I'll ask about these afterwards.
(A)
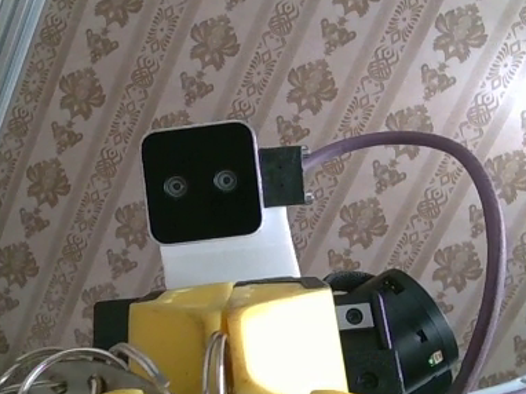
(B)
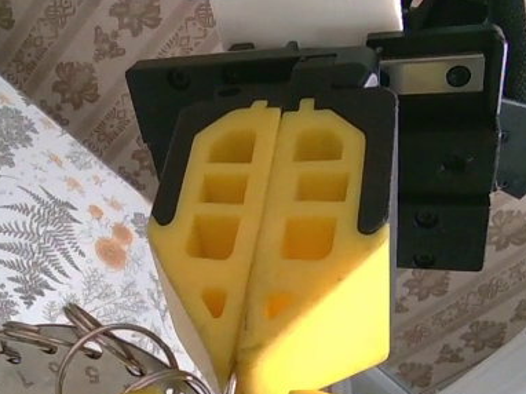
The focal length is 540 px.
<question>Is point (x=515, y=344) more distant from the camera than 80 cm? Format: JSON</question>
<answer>{"value": false}</answer>
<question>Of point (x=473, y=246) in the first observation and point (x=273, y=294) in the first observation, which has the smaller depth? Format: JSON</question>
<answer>{"value": "point (x=273, y=294) in the first observation"}</answer>
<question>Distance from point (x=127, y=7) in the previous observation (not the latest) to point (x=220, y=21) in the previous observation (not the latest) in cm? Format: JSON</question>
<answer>{"value_cm": 12.7}</answer>
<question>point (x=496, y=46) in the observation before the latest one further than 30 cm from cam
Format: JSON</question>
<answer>{"value": true}</answer>
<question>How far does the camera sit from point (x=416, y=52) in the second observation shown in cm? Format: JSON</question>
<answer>{"value_cm": 14.6}</answer>
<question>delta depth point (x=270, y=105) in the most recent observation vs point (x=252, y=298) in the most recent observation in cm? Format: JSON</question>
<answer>{"value_cm": 3.3}</answer>
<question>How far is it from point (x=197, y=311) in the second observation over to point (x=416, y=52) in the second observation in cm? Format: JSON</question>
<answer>{"value_cm": 9.1}</answer>
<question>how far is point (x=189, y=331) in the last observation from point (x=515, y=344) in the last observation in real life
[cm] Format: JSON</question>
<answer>{"value_cm": 43.2}</answer>
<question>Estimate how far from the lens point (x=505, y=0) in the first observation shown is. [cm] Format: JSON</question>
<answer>{"value_cm": 70.0}</answer>
